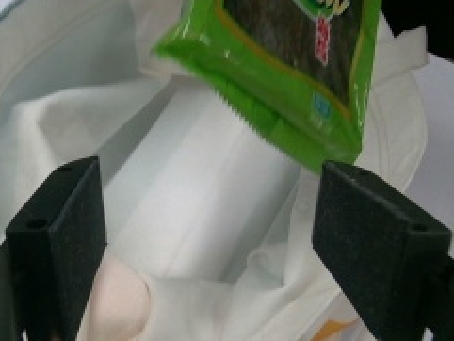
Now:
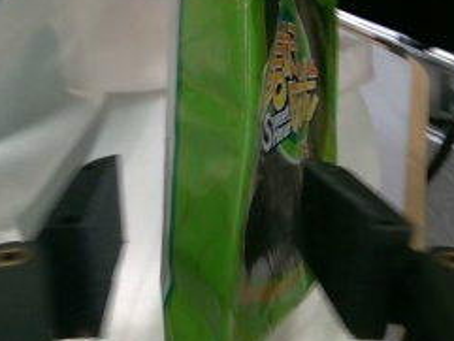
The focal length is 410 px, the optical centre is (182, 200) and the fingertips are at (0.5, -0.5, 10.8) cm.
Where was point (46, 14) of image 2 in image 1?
out of view
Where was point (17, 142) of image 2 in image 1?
[92, 91]
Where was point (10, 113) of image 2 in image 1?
[90, 71]
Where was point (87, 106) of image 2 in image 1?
[155, 83]
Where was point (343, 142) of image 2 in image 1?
[381, 123]
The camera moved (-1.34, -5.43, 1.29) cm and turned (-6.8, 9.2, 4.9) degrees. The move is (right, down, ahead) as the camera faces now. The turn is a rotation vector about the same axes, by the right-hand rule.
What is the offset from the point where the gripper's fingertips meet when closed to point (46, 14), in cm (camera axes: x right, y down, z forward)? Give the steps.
In image 1: out of view, so can't triangulate
Estimated depth: about 20.0 cm
Right of the camera = (x - centre x) * depth / focal length = (46 - 182) * 20.0 / 410 = -6.6 cm
Down from the camera = (y - centre y) * depth / focal length = (14 - 200) * 20.0 / 410 = -9.1 cm
Offset = (right, down, depth) - fingertips = (-6.6, -9.1, 20.0) - (0.5, -0.5, 10.8) = (-7.1, -8.6, 9.2) cm
Between the fingers? no
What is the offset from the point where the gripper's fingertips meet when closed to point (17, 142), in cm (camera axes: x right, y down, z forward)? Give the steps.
In image 1: (92, 91)
Lens distortion: small
Corrected for the turn = (92, 91) rotated by (6.8, -9.2, -4.9) degrees = (2, 41)
Parallax in y = 41 - 142 = -101 px
Pixels from centre = 41 - 200 = -159 px
Depth = (focal length * move down - pixels from centre * move ahead) / parallax = (410 * (-5.43) - (-159) * 1.29) / (-101) = (-2226.3 - (-205.11)) / (-101) = -2021.19 / (-101) = 20.0 cm
Right of the camera = (x - centre x) * depth / focal length = (17 - 182) * 20.0 / 410 = -8.0 cm
Down from the camera = (y - centre y) * depth / focal length = (142 - 200) * 20.0 / 410 = -2.8 cm
Offset = (right, down, depth) - fingertips = (-8.0, -2.8, 20.0) - (0.5, -0.5, 10.8) = (-8.5, -2.3, 9.2) cm
Between the fingers? no
